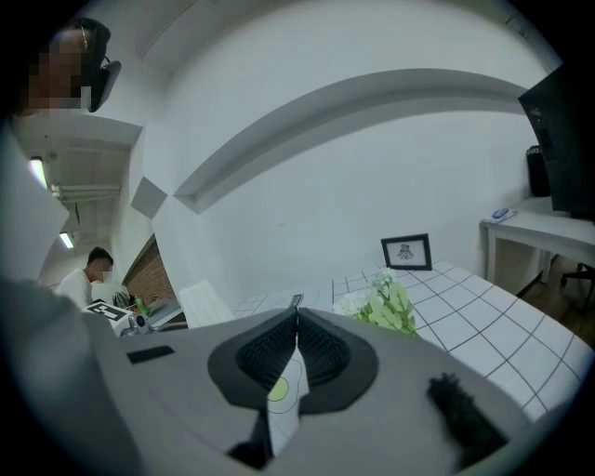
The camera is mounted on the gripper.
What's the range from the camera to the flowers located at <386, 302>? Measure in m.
It's about 0.203 m away.
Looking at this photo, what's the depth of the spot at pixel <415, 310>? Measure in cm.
Looks like 22.7 cm.
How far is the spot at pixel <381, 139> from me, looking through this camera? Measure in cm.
47.9 cm or so.
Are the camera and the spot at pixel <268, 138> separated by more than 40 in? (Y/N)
N.
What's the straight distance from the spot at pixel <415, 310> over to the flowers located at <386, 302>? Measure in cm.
10.8 cm or so.
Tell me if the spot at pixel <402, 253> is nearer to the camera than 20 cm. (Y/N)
N.
